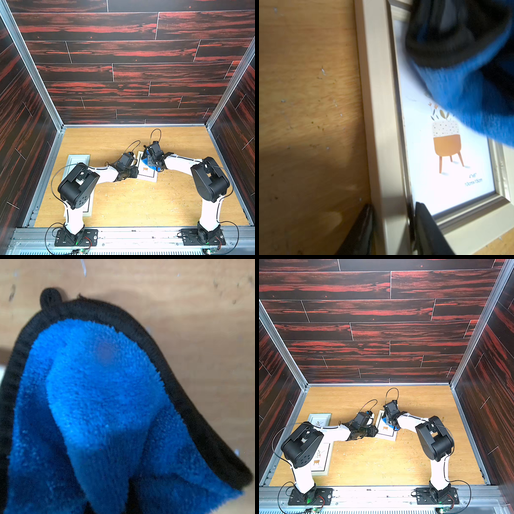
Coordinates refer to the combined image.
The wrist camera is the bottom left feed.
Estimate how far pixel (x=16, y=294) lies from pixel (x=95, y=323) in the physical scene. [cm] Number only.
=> 9.6
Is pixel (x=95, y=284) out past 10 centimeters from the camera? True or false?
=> true
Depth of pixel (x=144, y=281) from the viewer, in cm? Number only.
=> 14.5
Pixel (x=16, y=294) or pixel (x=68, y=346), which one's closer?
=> pixel (x=68, y=346)
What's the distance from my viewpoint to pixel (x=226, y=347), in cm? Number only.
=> 14.3
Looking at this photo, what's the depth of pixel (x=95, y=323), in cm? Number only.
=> 8.7
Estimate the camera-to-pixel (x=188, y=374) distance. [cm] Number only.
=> 13.5
